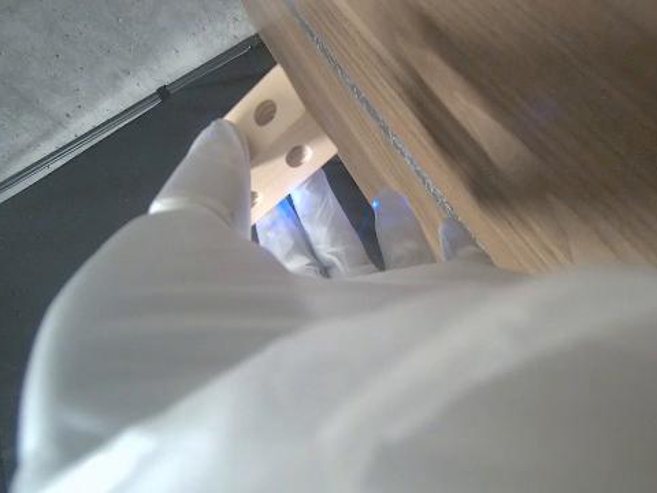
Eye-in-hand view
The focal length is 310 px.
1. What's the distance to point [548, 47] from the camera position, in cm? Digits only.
10.4
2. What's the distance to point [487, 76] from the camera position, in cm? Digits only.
13.7
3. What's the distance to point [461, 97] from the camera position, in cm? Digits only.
16.2
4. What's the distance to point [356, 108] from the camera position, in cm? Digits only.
34.2
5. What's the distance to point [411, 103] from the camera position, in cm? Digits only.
21.8
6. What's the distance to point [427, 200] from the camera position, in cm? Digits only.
28.3
